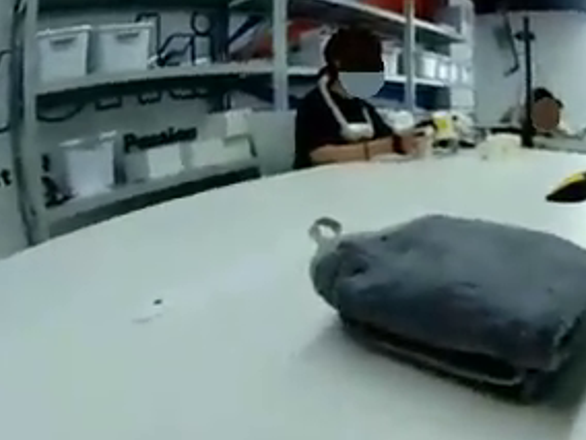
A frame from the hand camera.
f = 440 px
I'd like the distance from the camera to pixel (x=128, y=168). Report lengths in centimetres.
It's roughly 235.2 centimetres from the lens.
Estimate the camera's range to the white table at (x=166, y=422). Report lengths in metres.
I'd estimate 0.225 metres.
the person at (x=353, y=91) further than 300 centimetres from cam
no
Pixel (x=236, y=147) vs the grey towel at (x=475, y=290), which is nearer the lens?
Should be the grey towel at (x=475, y=290).
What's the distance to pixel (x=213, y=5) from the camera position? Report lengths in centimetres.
Depth: 282.0 centimetres.
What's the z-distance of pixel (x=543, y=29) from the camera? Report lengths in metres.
I'd say 4.733 metres.
